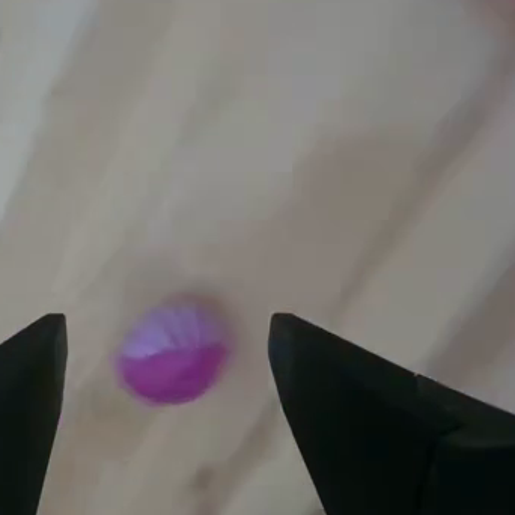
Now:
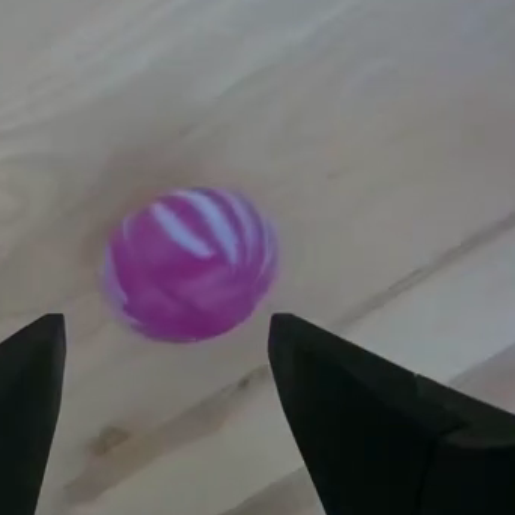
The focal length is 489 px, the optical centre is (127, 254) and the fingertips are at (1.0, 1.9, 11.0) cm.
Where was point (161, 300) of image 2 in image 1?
[154, 377]
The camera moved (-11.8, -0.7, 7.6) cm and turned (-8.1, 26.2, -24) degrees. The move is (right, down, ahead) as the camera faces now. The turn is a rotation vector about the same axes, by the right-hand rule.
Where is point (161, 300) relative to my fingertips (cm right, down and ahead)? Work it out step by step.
In image 1: (154, 377)
Lens distortion: small
Without the rotation = (154, 377) rotated by (8.1, -26.2, 24) degrees = (-116, 266)
Parallax in x = -116 - 161 = -277 px
Pixels from centre = -116 - 127 = -243 px
Depth = (focal length · move right - pixels from centre · move ahead) / parallax = (489 · (-11.8) - (-243) · 7.6) / (-277) = (-5770.2 - (-1846.8)) / (-277) = -3923.4 / (-277) = 14.2 cm
Right of the camera = (x - centre x) · depth / focal length = (161 - 127) · 14.2 / 489 = 1.0 cm
Down from the camera = (y - centre y) · depth / focal length = (300 - 254) · 14.2 / 489 = 1.3 cm
From the fingertips = (right, down, depth) - fingertips = (1.0, 1.3, 14.2) - (1.0, 1.9, 11.0) = (0.0, -0.6, 3.2) cm
If I closed now, would that point be between the fingertips? no
